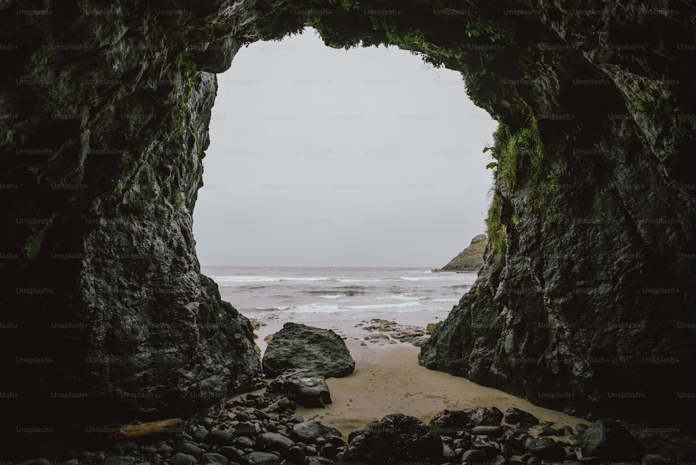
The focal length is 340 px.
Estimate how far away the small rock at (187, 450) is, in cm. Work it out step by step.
Endpoints: (175, 446), (203, 452)
Real size ≈ 35.9 cm
Size in pixels = √((203 − 175)² + (452 − 446)²) = 29 px
Depth = focal length × real size ÷ size in pixels = 340 × 35.9 ÷ 29 = 420.9 cm
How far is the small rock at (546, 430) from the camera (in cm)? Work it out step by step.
Endpoints: (535, 434), (559, 433)
Real size ≈ 34.5 cm
Size in pixels = √((559 − 535)² + (434 − 433)²) = 24 px
Depth = focal length × real size ÷ size in pixels = 340 × 34.5 ÷ 24 = 488.8 cm
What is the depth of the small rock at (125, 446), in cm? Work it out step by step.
Endpoints: (113, 449), (138, 445)
Real size ≈ 31.8 cm
Size in pixels = √((138 − 113)² + (449 − 445)²) = 25 px
Depth = focal length × real size ÷ size in pixels = 340 × 31.8 ÷ 25 = 432.5 cm
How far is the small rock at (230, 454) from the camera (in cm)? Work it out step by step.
Endpoints: (220, 448), (243, 464)
Real size ≈ 36.0 cm
Size in pixels = √((243 − 220)² + (464 − 448)²) = 28 px
Depth = focal length × real size ÷ size in pixels = 340 × 36.0 ÷ 28 = 437.1 cm
